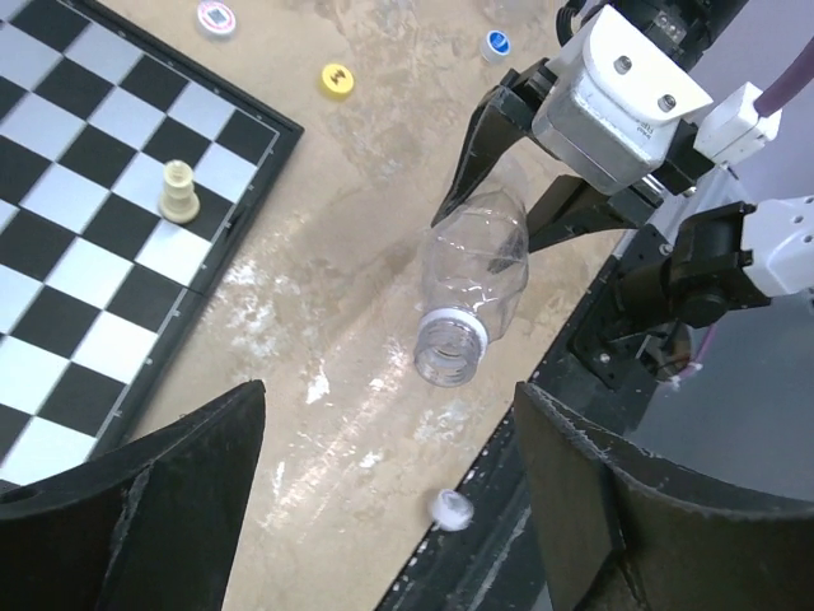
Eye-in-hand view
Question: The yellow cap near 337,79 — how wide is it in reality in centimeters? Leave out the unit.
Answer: 2.9

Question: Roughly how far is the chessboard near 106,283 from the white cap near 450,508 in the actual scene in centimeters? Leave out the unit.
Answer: 28.8

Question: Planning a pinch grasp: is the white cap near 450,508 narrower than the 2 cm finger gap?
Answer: nope

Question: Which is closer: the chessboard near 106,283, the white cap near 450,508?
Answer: chessboard

